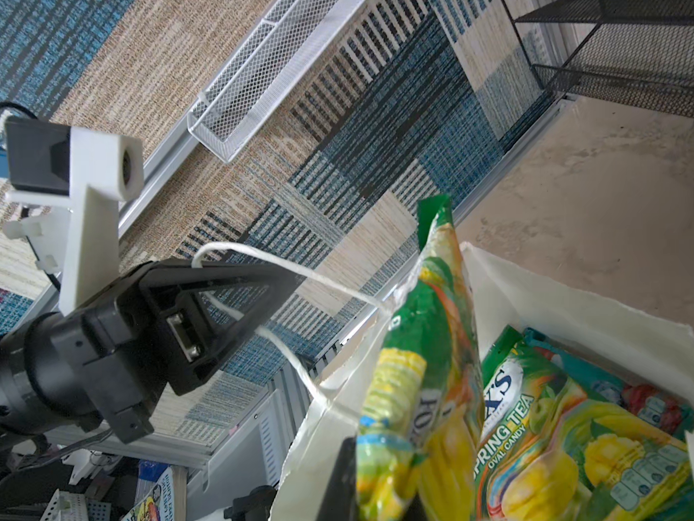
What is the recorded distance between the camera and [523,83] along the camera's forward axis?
0.59m

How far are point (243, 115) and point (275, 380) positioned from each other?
0.50 m

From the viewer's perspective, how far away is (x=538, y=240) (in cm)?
45.8

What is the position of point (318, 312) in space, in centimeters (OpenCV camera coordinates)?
(-5.7, 9.9, 68.5)

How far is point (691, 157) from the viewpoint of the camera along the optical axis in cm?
37.4

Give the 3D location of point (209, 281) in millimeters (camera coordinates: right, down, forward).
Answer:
(-78, 11, 197)

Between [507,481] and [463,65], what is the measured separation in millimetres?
554

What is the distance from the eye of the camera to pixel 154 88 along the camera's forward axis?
434 millimetres

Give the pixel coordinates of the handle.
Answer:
(259, 254)

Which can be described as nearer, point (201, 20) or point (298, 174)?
point (201, 20)

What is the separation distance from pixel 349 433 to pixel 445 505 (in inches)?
5.67

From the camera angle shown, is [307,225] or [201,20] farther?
[307,225]

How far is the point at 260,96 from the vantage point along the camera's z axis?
17.32 inches

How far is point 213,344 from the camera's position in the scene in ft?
0.67

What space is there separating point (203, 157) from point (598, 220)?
0.54 metres

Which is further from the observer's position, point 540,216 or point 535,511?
point 540,216

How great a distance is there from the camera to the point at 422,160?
598mm

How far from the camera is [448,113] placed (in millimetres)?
571
